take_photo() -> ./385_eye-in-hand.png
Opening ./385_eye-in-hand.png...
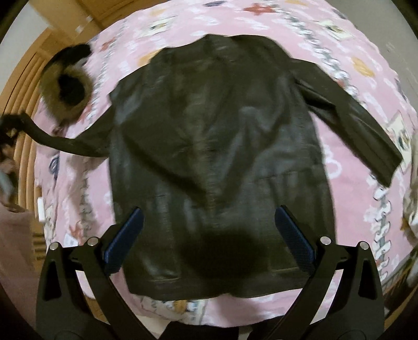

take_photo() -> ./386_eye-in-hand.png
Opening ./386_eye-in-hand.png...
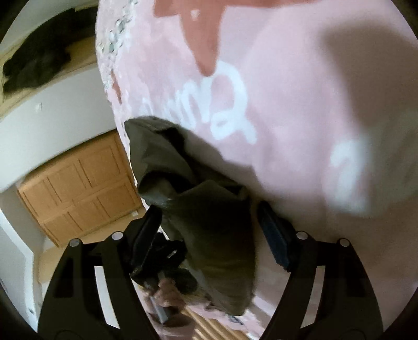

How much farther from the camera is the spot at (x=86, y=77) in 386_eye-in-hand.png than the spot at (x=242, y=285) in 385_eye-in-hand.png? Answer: 38.0 inches
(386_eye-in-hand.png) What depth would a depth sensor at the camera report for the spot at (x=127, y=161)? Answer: around 69.8 inches
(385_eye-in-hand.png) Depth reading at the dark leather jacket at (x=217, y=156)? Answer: around 14.0 inches
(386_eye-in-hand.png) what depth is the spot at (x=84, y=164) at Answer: around 56.4 inches
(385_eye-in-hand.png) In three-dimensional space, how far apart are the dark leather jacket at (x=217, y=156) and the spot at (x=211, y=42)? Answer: around 15.9 inches
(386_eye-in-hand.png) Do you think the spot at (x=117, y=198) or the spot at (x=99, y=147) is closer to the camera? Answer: the spot at (x=99, y=147)
